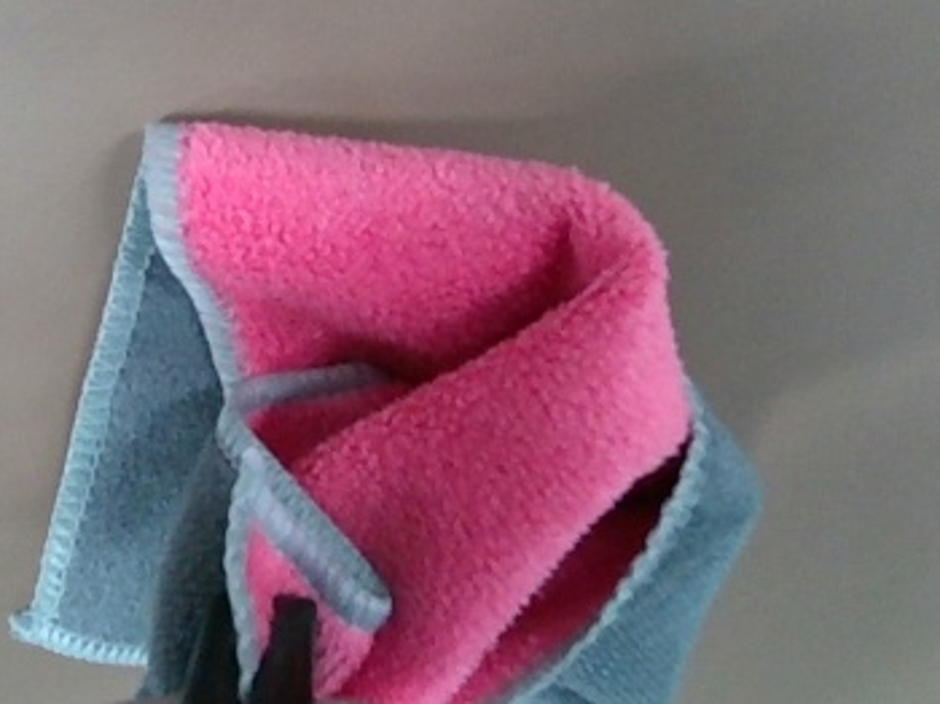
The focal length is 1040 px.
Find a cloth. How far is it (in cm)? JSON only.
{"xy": [390, 436], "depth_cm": 15.5}
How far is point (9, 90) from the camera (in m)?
0.17
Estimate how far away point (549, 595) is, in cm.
17.4
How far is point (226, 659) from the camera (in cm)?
13.9
